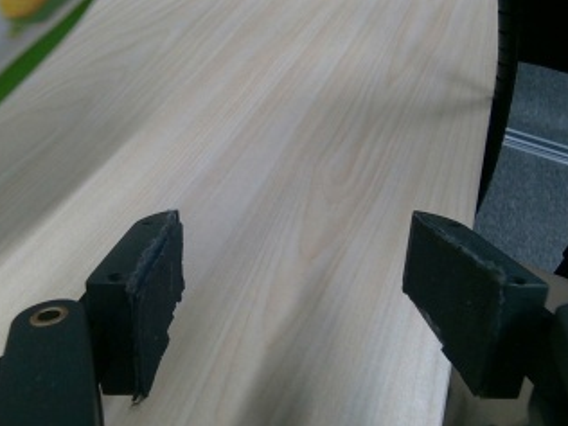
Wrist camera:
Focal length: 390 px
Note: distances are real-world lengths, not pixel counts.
<question>How much is the distance from the spot at (x=87, y=162) to the spot at (x=421, y=390)? Roughly is fine.</question>
<answer>They're about 0.19 meters apart.</answer>
<question>distance camera the spot at (x=421, y=390)
Roughly is fine.</question>
<answer>0.15 meters from the camera.</answer>
<question>Distance from the spot at (x=434, y=324) to the spot at (x=292, y=24)? Roughly is fine.</question>
<answer>0.28 meters or so.</answer>
<question>Give me the direct distance from the spot at (x=153, y=247) to the spot at (x=126, y=313). Roughly is fine.</question>
<answer>I'd say 0.02 meters.</answer>
<question>Which lies at a shorter distance from the camera: the spot at (x=434, y=324) or the spot at (x=292, y=24)?</question>
<answer>The spot at (x=434, y=324) is in front.</answer>
<question>The spot at (x=87, y=162) is how far from the camera? Roughly is fine.</question>
<answer>The depth is 0.20 meters.</answer>
<question>Would you say the spot at (x=126, y=313) lies more than 0.03 meters from where the camera is? True or false?</question>
<answer>True.</answer>
<question>What depth would a depth sensor at the camera report for the spot at (x=153, y=247)? Roughly is fine.</question>
<answer>It's roughly 0.08 meters from the lens.</answer>
